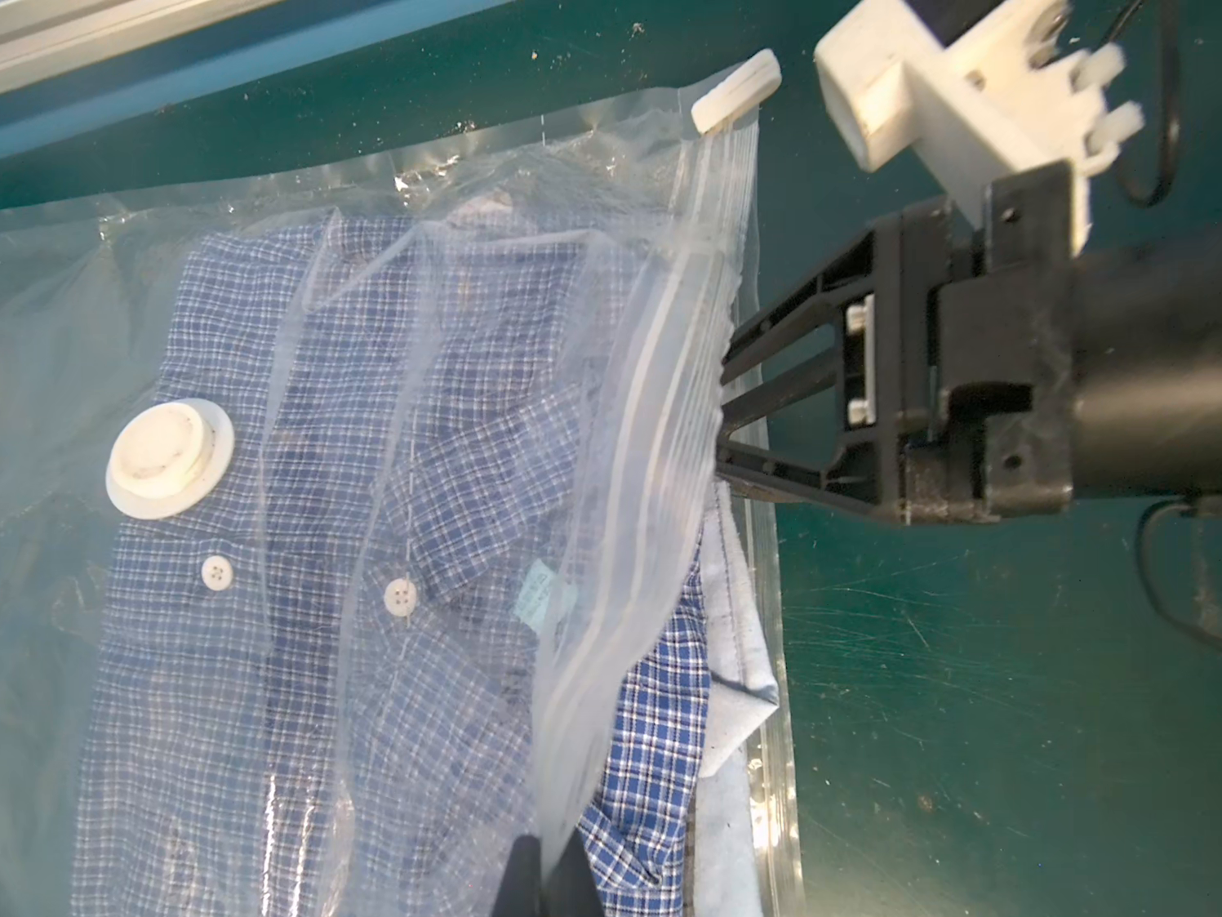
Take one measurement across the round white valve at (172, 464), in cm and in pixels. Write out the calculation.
Actual size ≈ 4.2 cm
Edge pixels: (139, 414), (197, 501)
Apparent size = √((197 - 139)² + (501 - 414)²) = 105 px
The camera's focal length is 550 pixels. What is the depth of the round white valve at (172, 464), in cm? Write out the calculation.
Depth = focal length × actual size / apparent size = 550 × 4.2 / 105 = 22.0 cm
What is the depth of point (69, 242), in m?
0.305
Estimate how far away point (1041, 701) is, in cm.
22.2
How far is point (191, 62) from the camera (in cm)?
32.3
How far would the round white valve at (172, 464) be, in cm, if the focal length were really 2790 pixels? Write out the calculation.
Depth = focal length × actual size / apparent size = 2790 × 4.2 / 105 = 111.6 cm
